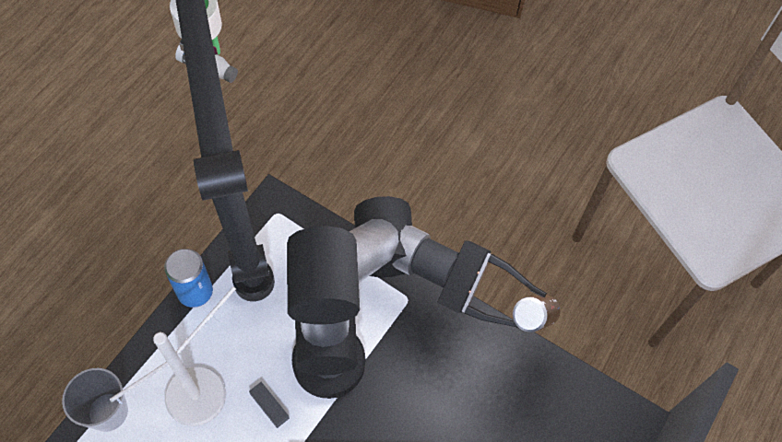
What is the depth value of the spot at pixel (155, 284) in meters?
Answer:
2.55 m
Estimate the camera's range to the block near (268, 404). Give it in meters.
Answer:
1.51 m
which one closer to camera, the cup near (94, 401) or the spot at pixel (300, 242)?
Answer:
the spot at pixel (300, 242)
is the spot at pixel (319, 127) further away than 4 m from cam
Answer:
nope
distance camera the can near (188, 277)
Give it in meters.
Answer:
1.51 m
